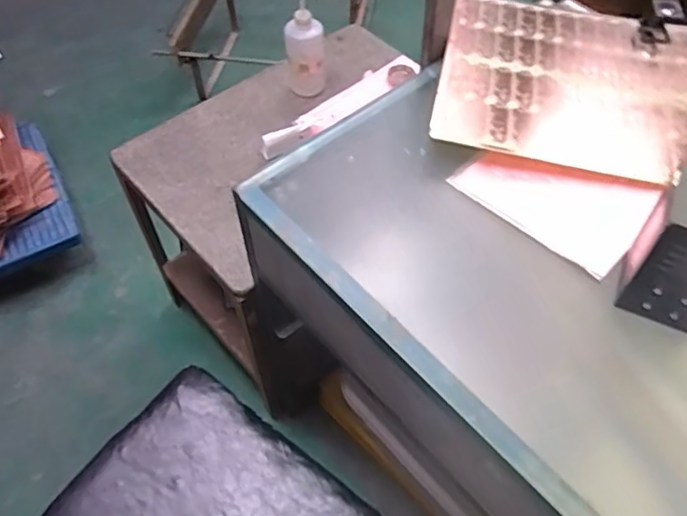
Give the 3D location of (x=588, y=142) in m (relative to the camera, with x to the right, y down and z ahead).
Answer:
(0.312, -0.147, 0.791)

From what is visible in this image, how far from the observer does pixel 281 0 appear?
2.130 m

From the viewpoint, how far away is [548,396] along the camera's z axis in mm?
806

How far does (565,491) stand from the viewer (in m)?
0.575

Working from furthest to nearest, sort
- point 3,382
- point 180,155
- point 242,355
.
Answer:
point 3,382 → point 242,355 → point 180,155

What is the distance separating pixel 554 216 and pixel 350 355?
12.36 inches

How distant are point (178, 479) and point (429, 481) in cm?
36.7

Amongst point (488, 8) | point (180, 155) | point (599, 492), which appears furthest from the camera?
point (180, 155)

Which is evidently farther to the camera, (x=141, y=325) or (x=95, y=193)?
(x=95, y=193)

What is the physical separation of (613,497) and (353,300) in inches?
15.81

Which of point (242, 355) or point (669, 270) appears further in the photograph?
point (242, 355)

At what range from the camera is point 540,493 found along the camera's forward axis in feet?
1.944

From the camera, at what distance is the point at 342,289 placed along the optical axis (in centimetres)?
69.4

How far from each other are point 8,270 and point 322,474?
962mm

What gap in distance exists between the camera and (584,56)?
35.50 inches

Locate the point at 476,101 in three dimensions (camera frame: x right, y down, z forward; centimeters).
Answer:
(17.6, -20.8, 82.6)

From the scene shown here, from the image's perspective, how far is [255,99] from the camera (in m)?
1.159

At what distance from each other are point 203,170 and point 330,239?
0.408 m

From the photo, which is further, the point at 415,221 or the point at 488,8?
the point at 488,8

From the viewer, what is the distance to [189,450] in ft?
3.031

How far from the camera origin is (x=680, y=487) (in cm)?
72.1

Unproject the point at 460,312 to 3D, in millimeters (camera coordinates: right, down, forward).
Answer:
(157, 72, 838)

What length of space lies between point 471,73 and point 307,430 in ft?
2.785
